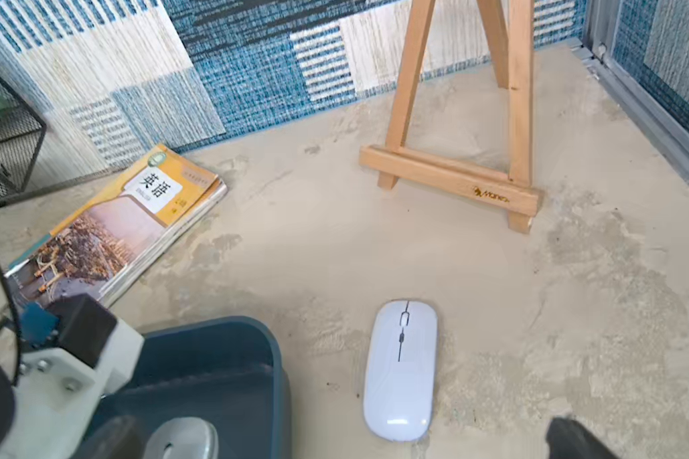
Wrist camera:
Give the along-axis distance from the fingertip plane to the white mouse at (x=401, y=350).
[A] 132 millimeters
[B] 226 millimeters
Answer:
[B]
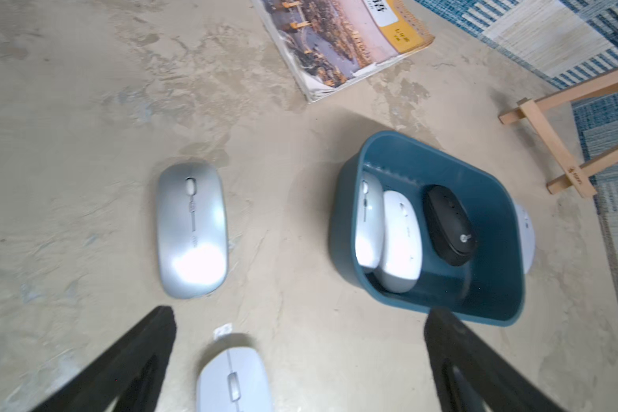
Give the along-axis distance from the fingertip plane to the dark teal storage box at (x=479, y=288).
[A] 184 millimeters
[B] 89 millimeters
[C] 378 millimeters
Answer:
[A]
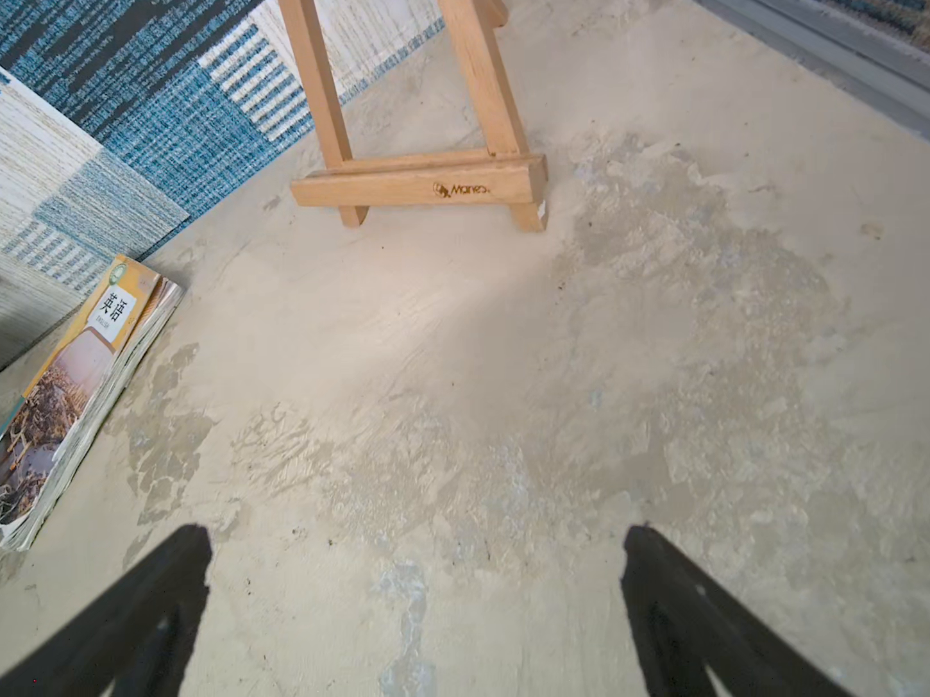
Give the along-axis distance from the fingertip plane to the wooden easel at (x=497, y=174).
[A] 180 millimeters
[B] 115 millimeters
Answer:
[A]
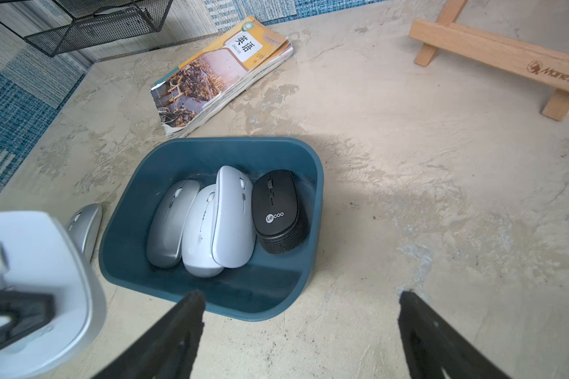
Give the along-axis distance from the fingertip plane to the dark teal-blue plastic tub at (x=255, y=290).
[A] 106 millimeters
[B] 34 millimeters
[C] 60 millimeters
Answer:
[A]
